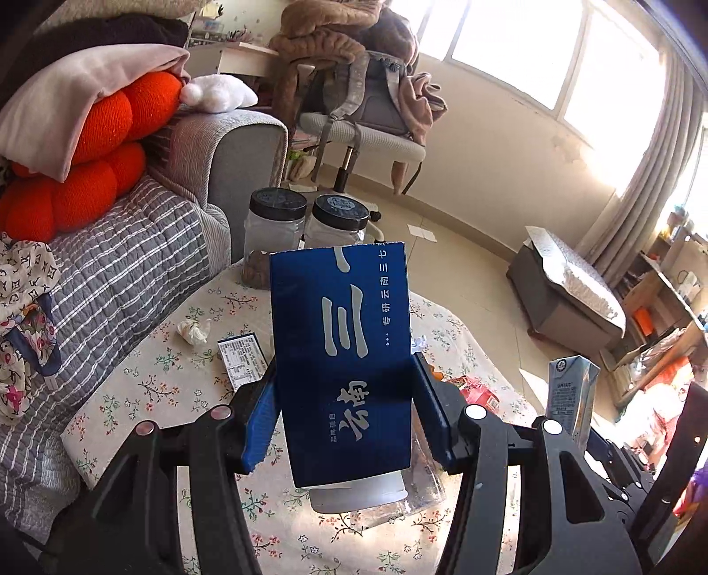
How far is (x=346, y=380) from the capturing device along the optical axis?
0.103 metres

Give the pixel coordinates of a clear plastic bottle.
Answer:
(425,484)

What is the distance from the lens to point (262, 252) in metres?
0.426

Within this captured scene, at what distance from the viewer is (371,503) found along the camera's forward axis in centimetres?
10.4

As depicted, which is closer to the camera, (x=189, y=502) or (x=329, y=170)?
(x=189, y=502)

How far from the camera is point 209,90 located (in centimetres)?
30.9

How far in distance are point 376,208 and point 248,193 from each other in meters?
1.019

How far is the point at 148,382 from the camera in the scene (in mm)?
269

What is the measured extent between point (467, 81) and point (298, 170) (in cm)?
121.8

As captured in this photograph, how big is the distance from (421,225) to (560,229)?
1011mm

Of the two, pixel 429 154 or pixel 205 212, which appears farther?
pixel 429 154

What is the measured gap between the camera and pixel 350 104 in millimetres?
803

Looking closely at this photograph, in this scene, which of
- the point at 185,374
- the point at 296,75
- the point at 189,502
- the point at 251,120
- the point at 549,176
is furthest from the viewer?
the point at 549,176

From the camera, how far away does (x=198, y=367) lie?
1.035 feet

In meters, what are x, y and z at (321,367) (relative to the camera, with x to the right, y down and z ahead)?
(-0.010, 0.029, 0.101)

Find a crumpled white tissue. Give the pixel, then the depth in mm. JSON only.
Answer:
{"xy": [193, 332], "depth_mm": 325}

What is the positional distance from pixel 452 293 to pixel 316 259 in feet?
3.696

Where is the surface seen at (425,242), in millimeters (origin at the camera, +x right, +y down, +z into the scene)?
(414, -275, 1430)

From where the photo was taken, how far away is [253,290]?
451 mm
